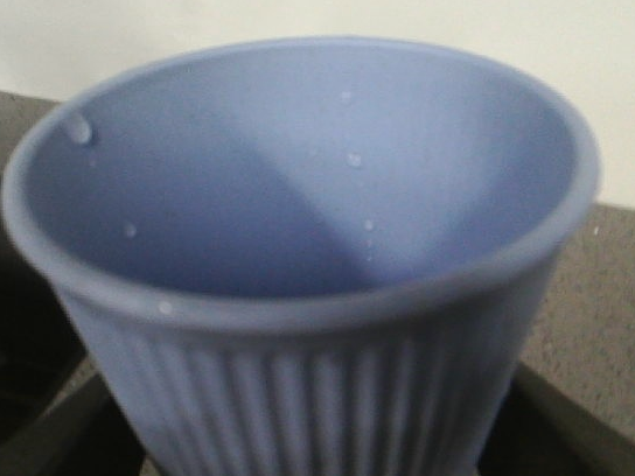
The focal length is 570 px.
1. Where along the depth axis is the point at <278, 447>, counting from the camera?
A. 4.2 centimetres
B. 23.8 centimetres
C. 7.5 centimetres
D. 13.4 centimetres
C
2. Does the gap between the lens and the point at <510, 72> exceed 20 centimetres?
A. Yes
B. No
B
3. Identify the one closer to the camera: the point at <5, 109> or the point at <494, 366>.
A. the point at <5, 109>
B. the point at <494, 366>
B
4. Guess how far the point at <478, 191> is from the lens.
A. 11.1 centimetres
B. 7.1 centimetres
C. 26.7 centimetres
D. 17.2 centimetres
A
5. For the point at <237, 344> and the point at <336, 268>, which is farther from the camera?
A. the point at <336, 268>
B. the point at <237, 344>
A
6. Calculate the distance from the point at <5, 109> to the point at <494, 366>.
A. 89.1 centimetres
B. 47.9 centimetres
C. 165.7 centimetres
B
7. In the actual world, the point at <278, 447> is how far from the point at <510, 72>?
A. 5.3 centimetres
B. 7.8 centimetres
B
